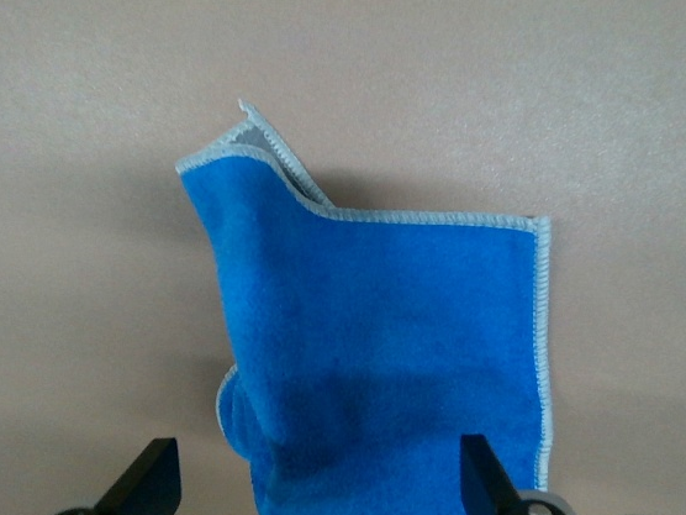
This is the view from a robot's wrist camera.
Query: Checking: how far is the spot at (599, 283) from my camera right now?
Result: 8 inches
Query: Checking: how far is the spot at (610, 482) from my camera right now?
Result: 8 inches
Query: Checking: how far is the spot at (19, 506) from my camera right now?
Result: 11 inches
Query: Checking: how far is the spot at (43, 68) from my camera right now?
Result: 9 inches
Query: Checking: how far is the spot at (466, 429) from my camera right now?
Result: 8 inches
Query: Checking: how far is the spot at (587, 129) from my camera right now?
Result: 8 inches
